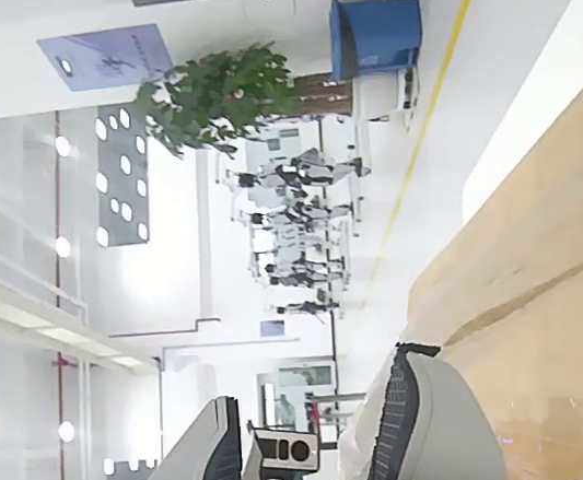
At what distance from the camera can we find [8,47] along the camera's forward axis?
10.462 feet

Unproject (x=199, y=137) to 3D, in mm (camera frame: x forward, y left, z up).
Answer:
(3397, 533, 575)

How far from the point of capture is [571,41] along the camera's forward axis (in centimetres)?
50.0

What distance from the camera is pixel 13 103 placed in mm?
3566

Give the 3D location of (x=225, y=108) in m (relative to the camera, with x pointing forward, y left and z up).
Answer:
(3.267, 0.358, 0.707)

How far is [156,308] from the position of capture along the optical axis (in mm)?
7274

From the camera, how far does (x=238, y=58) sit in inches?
130.23

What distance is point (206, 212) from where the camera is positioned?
25.028 feet

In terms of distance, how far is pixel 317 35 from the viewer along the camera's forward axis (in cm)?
334.9

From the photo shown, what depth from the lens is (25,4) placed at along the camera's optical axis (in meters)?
3.038

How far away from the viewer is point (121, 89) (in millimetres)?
3562
